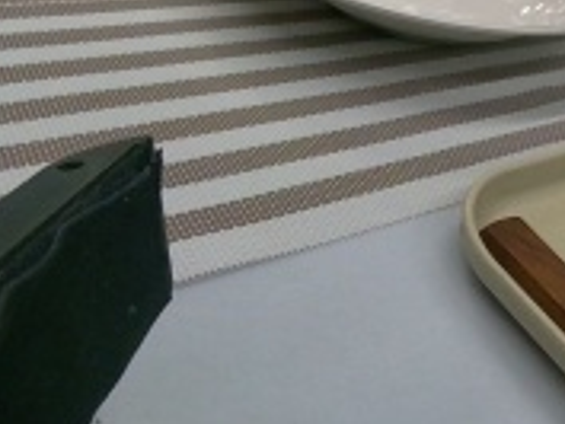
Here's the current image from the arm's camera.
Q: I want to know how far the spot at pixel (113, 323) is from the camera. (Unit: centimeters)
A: 8.7
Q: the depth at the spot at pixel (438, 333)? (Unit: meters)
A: 0.181
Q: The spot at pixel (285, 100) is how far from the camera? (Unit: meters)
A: 0.257
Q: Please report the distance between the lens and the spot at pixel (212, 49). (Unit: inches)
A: 11.0
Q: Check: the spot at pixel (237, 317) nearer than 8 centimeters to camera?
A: No.
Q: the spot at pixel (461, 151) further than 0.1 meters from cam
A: Yes.
